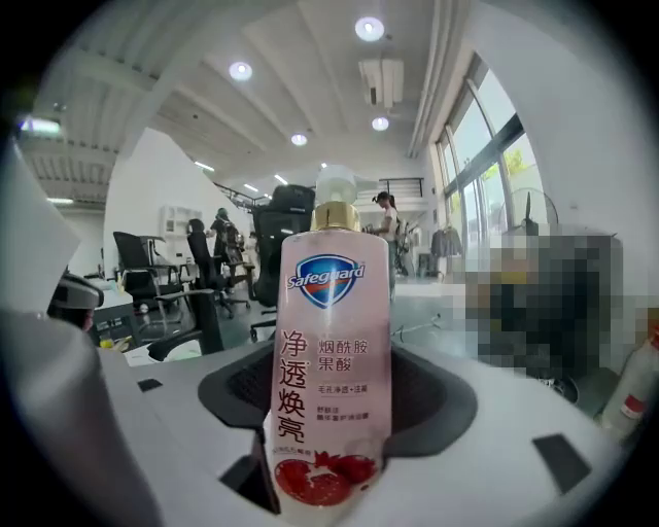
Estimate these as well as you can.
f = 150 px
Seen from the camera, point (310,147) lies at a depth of 602.5 centimetres.
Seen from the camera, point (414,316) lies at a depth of 176.7 centimetres.
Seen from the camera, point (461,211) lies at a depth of 352.4 centimetres.
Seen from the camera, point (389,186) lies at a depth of 599.4 centimetres.
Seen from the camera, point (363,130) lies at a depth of 522.4 centimetres.
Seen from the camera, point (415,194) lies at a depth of 578.7 centimetres.
